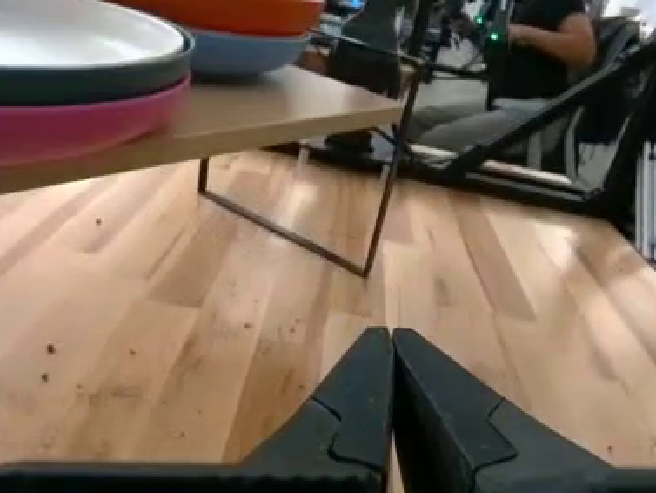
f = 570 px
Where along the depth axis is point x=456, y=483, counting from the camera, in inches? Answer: 2.5 in
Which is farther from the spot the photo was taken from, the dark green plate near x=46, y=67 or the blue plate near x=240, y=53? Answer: the blue plate
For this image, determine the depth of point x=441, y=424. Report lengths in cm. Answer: 6.9 cm
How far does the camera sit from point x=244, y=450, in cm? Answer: 29.1 cm
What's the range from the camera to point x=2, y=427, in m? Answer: 0.275 m
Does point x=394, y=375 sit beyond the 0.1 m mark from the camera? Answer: no
